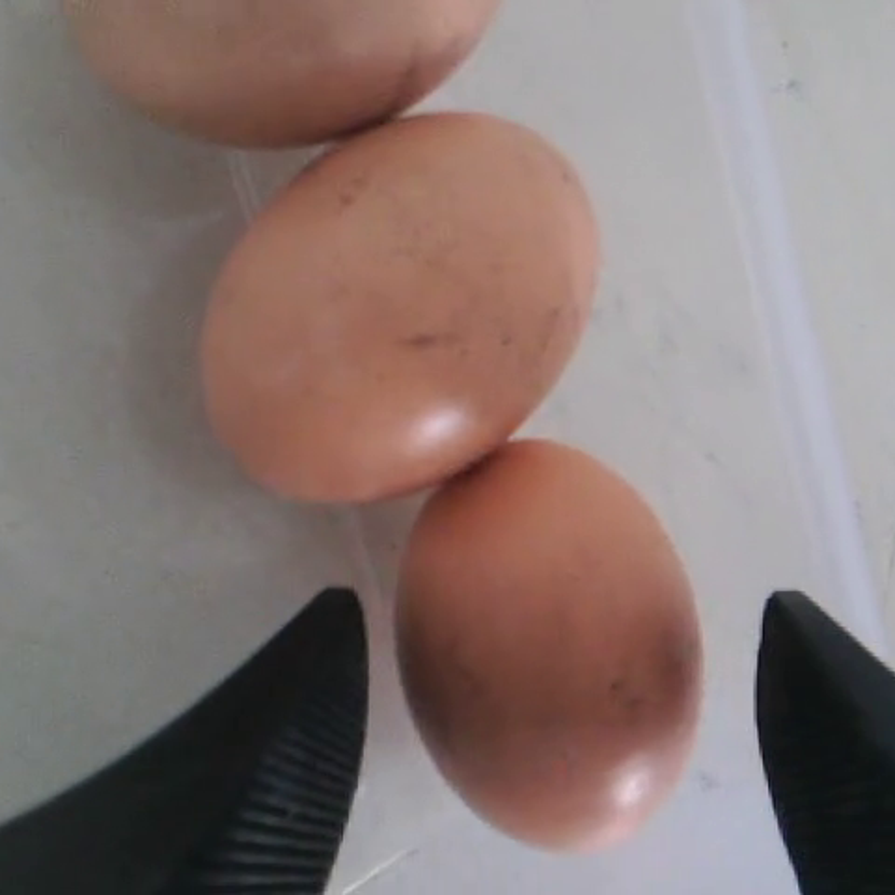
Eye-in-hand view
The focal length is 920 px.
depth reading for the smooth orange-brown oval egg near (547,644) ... 10.7 centimeters.
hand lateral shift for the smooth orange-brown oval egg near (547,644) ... Left 0.3 centimeters.
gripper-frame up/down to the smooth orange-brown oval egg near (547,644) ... Up 0.9 centimeters.
